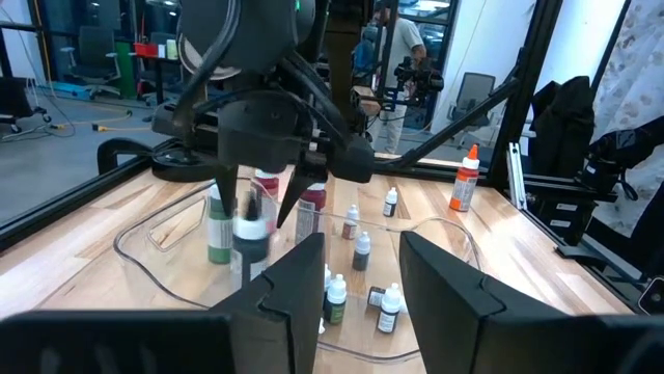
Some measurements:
**Question:** How far must the fingertips go to be at the white cap at pixel (337,287) in centimetres?
**Answer:** 21.9 centimetres

